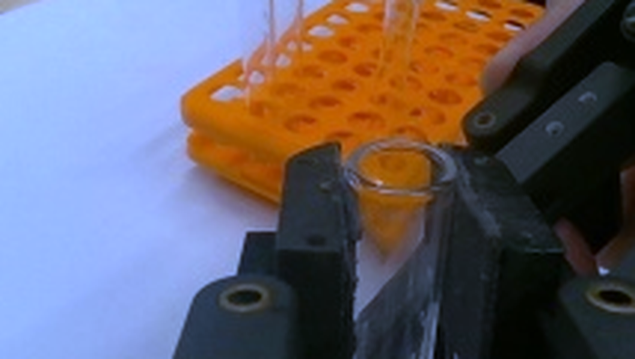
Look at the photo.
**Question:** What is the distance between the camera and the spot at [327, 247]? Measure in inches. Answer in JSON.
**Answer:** {"result_in": 3.1}

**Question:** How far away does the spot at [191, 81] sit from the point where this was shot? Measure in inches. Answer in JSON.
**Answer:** {"result_in": 16.4}

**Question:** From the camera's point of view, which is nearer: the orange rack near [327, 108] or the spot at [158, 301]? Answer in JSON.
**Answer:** {"result": "spot at [158, 301]"}

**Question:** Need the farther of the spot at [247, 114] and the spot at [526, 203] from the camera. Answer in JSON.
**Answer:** {"result": "spot at [247, 114]"}

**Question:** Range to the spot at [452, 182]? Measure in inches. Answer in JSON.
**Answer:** {"result_in": 3.7}

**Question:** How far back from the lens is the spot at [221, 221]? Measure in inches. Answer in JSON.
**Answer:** {"result_in": 12.4}

